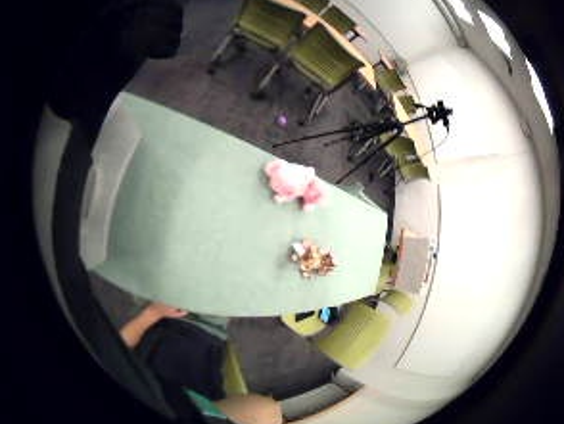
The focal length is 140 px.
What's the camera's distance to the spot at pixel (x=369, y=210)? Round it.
about 63 cm

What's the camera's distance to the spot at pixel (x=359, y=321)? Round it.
about 80 cm

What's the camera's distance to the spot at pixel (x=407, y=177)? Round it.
about 171 cm

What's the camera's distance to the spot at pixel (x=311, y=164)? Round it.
about 136 cm

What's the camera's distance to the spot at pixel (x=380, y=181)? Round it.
about 200 cm

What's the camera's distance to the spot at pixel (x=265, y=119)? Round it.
about 112 cm

